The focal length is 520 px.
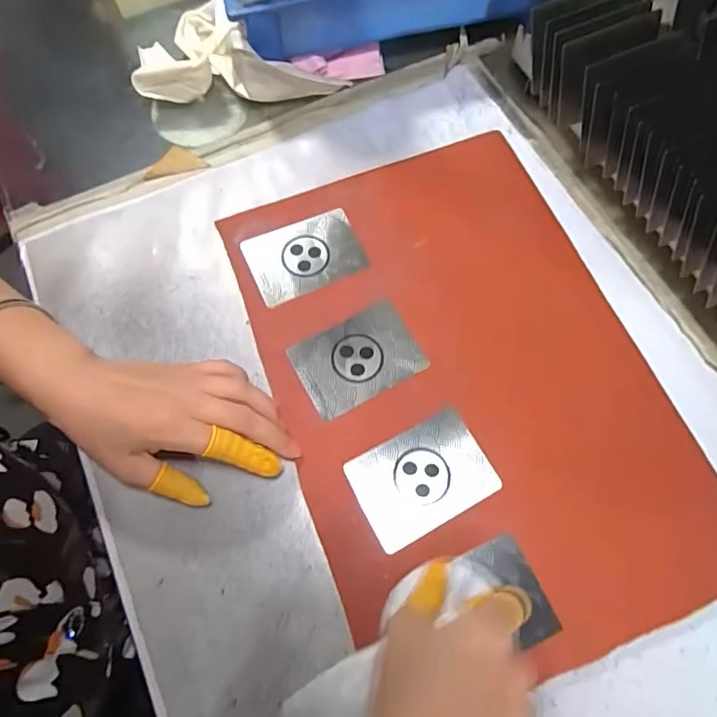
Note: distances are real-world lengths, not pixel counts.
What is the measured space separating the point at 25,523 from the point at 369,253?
290mm

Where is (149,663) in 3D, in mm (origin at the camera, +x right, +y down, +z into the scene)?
(-128, 187, 316)

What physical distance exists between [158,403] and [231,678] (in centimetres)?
17.2

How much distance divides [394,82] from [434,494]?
0.389 metres

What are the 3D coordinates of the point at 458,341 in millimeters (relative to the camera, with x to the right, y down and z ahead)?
(76, -13, 390)

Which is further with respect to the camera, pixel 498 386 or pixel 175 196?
pixel 175 196

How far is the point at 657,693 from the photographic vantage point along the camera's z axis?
1.013 ft

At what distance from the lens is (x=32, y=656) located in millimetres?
219

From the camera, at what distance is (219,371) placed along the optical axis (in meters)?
0.342

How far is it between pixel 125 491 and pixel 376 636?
7.49 inches

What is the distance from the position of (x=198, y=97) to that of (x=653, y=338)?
0.463m

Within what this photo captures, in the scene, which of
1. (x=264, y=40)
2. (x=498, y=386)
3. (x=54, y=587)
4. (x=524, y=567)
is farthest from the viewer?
(x=264, y=40)

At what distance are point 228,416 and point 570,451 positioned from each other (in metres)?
0.244

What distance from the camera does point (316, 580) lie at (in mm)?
330

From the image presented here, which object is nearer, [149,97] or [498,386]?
[498,386]

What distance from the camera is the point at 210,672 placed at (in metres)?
0.314

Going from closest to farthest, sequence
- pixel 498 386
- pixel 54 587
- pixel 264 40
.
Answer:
pixel 54 587 < pixel 498 386 < pixel 264 40

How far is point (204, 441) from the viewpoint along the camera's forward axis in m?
0.312

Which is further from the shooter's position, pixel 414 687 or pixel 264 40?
pixel 264 40

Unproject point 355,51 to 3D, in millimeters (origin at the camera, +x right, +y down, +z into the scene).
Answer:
(-3, -294, 493)

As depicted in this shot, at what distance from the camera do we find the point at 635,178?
1.246ft

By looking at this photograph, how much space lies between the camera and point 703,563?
1.105 ft

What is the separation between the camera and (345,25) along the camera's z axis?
1.465 ft
